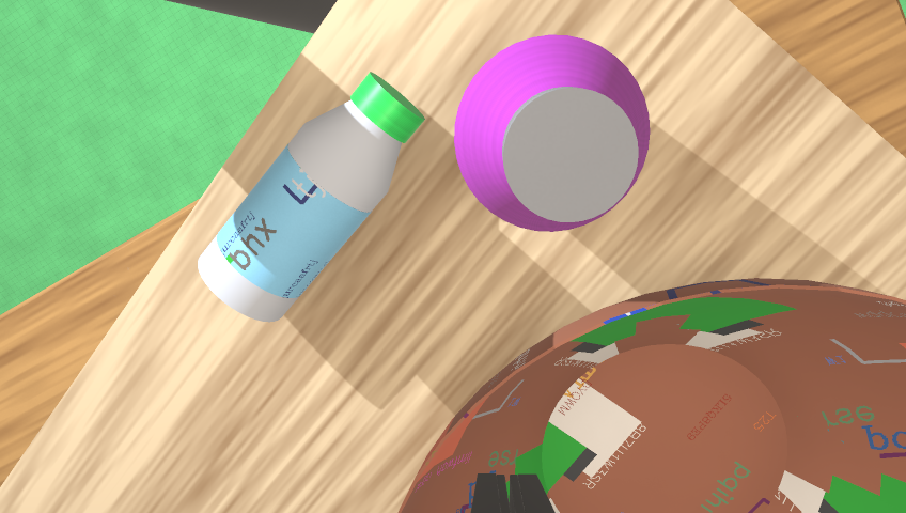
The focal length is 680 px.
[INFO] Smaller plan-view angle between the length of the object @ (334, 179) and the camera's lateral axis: 49 degrees
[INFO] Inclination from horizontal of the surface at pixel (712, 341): 50 degrees
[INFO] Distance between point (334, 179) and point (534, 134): 5.5 in
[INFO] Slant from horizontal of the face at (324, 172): 4 degrees
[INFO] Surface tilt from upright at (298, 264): 52 degrees
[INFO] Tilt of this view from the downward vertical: 15 degrees
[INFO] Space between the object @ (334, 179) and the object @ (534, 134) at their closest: 0.7 in
